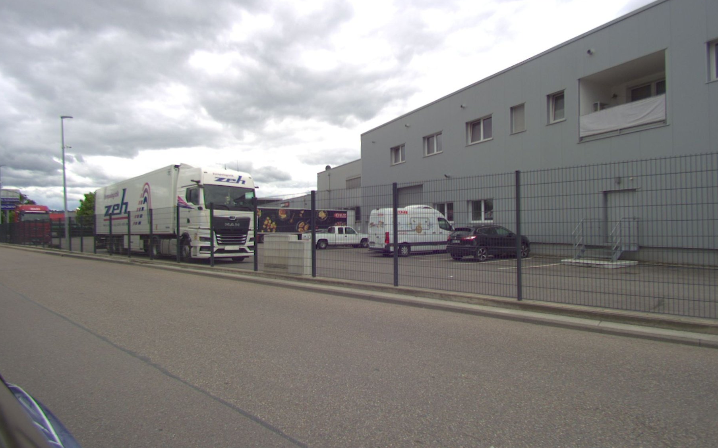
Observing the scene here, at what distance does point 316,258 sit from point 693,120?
14085mm

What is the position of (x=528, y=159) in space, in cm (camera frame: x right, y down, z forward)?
(850, -314, 1984)

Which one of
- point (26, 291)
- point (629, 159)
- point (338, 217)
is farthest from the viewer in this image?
point (338, 217)

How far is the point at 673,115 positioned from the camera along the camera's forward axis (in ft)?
47.1

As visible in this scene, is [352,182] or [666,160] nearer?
[666,160]

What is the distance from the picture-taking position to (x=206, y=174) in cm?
1511

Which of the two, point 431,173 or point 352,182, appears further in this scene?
point 352,182

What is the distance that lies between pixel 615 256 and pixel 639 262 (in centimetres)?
107

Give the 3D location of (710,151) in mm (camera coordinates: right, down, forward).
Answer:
(11904, -2381, 13415)

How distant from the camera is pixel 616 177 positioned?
1614 cm

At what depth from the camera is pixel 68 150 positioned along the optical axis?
27.7m

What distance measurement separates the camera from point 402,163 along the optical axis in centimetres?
2981

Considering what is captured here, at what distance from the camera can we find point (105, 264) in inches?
716

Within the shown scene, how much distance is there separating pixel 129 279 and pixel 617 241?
1832cm

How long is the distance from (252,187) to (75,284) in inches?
272

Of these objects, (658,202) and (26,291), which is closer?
(26,291)

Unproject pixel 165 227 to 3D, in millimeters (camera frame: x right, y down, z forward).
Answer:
(-8316, 156, 17001)

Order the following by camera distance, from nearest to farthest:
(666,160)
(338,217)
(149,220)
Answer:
1. (666,160)
2. (149,220)
3. (338,217)

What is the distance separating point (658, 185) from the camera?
14776mm

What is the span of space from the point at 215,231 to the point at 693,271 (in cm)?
1526

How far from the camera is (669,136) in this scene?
1450 cm

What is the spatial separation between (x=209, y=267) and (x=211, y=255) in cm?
215

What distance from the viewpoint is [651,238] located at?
1503cm
